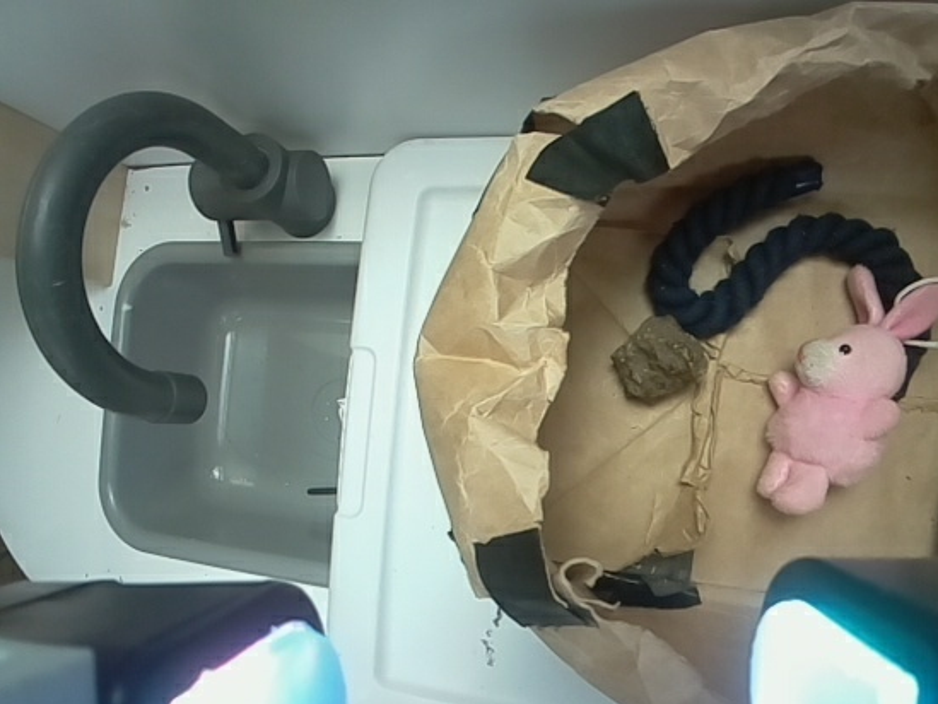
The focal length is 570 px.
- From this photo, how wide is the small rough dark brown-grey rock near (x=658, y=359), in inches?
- 1.4in
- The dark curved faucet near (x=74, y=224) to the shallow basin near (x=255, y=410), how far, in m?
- 0.203m
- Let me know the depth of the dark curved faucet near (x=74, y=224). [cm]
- 18.0cm
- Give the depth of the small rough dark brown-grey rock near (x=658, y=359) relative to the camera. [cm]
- 22.3cm
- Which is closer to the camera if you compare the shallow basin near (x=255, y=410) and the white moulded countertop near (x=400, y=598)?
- the white moulded countertop
